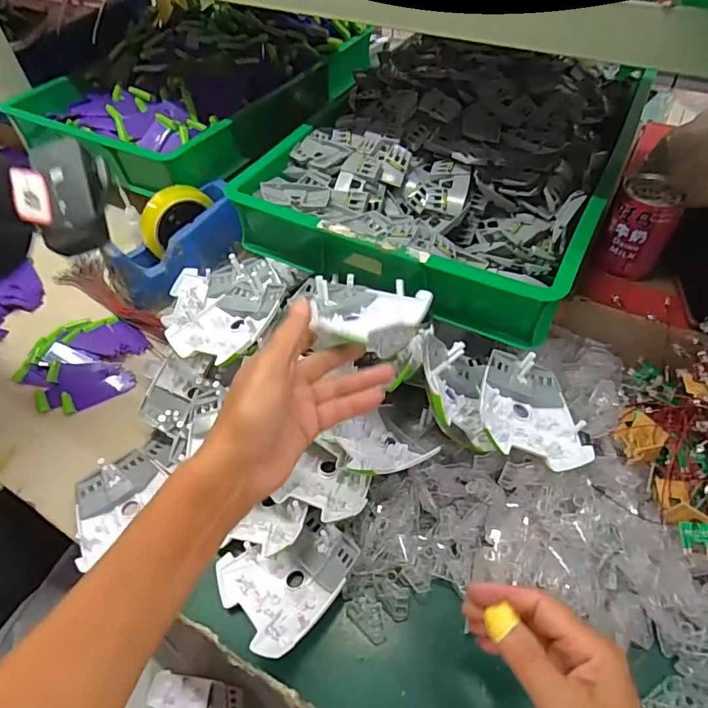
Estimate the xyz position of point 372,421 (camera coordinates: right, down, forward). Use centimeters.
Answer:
(1.8, 6.5, 47.2)

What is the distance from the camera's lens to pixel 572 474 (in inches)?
16.48

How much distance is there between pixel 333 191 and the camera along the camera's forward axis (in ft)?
1.777

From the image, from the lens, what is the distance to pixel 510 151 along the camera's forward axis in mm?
581

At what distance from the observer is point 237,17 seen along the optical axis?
2.735ft

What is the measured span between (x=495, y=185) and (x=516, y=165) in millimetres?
47

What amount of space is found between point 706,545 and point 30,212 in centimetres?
61.9

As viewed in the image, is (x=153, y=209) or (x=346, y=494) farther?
(x=153, y=209)

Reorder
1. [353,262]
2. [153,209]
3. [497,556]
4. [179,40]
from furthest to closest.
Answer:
1. [179,40]
2. [153,209]
3. [353,262]
4. [497,556]

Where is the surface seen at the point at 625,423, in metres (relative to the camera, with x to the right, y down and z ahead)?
(0.252, 0.065, 0.450)

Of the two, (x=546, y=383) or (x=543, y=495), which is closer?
(x=543, y=495)

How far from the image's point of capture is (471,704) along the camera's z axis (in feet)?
1.209

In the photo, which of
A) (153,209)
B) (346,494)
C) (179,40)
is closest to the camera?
(346,494)

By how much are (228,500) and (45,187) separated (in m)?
0.334

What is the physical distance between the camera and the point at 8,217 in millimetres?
398

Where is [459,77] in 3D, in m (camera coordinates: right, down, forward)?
(0.133, -0.350, 0.613)

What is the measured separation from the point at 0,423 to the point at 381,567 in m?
0.451

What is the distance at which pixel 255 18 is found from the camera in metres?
0.829

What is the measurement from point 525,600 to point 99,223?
0.439m

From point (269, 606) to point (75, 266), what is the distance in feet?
1.785

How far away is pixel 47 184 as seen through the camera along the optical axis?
0.421 m

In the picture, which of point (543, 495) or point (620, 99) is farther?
point (620, 99)

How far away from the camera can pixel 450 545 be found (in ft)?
1.376
